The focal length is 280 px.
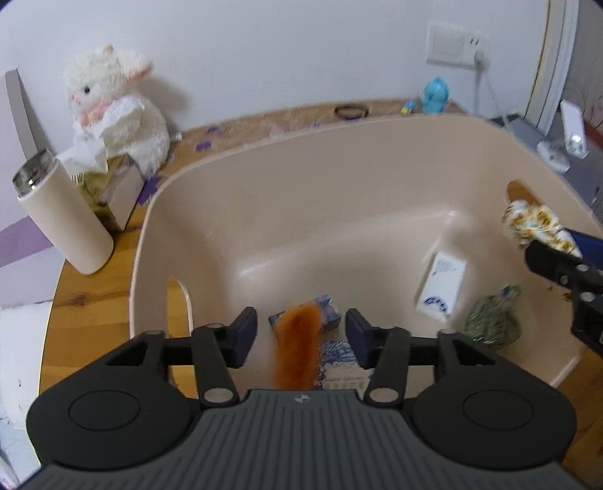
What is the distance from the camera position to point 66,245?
0.227 m

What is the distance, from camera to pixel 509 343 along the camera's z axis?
0.169 m

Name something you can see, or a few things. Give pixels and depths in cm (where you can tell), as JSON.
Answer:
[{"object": "white plush lamb", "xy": [113, 109], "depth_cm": 28.4}, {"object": "white carton", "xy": [441, 287], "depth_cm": 21.3}, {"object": "small blue box", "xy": [327, 312]}, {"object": "dark hair band", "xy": [352, 111]}, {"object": "beige flask", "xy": [60, 219], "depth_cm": 20.6}, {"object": "beige plastic tub", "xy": [264, 181], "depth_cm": 20.2}]

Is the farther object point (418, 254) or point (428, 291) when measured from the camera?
point (418, 254)

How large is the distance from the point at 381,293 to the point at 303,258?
3.03 inches

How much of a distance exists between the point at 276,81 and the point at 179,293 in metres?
0.380

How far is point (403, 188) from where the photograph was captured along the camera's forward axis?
247 millimetres

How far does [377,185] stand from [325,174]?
0.053 m

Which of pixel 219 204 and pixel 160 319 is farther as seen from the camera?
pixel 219 204

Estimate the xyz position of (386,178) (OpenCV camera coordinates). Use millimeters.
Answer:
(73, -59, 233)

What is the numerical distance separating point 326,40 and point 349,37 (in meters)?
0.042

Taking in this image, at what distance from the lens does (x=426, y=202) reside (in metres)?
0.268

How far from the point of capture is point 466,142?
21.7 cm

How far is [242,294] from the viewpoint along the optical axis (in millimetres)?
241

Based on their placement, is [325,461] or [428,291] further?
[428,291]

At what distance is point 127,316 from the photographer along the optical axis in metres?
0.235

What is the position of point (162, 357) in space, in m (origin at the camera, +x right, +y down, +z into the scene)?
(-0.045, 0.036, 0.078)

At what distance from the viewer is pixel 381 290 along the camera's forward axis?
0.232 meters
